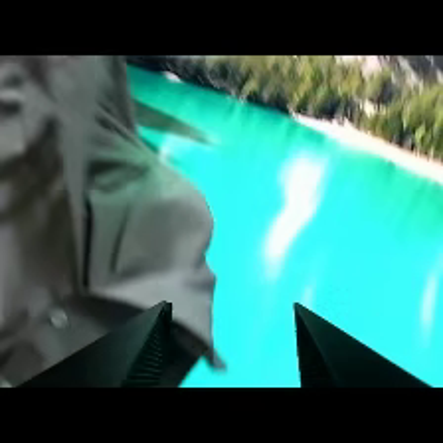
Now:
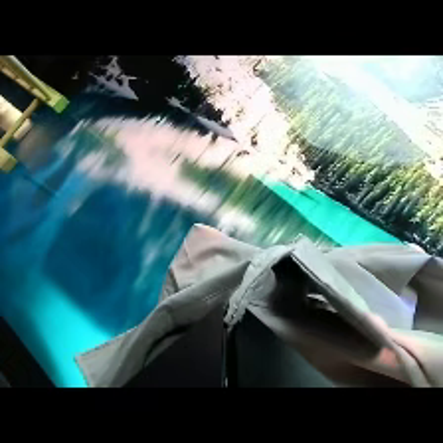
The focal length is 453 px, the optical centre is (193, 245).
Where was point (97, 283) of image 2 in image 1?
out of view
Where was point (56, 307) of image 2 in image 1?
out of view
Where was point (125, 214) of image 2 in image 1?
out of view
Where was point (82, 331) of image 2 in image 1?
out of view
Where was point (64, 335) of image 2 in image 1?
out of view
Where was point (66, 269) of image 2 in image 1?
out of view
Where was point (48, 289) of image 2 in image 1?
out of view
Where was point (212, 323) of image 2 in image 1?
on the gripper
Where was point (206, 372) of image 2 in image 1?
on the gripper
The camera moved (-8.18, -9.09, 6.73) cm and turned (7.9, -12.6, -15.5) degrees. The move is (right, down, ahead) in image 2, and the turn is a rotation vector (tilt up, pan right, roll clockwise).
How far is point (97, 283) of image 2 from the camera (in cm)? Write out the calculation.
Match in image 1: out of view, so can't triangulate
Depth ≈ 48.5 cm
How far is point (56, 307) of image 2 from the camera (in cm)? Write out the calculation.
Match in image 1: out of view, so can't triangulate
Depth ≈ 49.5 cm
